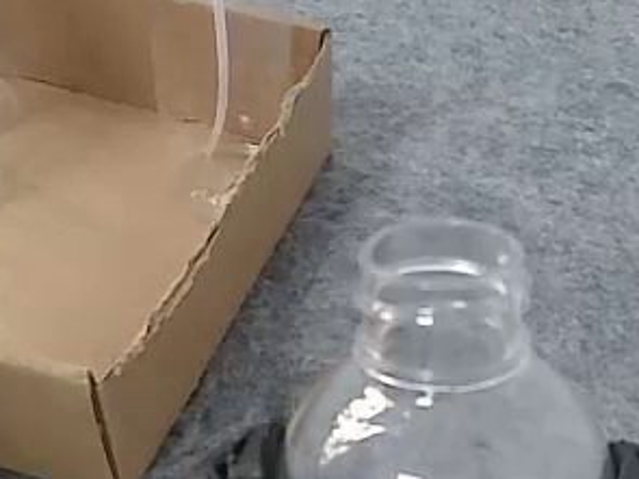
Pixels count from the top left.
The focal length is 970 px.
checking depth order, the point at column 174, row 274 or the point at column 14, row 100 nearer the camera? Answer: point at column 174, row 274
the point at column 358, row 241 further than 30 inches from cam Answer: no
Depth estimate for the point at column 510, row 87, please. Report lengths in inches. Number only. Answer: 15.8
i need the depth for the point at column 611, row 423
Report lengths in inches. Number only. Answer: 11.1
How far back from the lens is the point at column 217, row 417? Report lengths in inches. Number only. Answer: 11.5
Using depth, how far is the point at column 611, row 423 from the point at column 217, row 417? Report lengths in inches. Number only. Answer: 4.6
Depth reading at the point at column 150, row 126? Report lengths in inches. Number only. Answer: 15.2
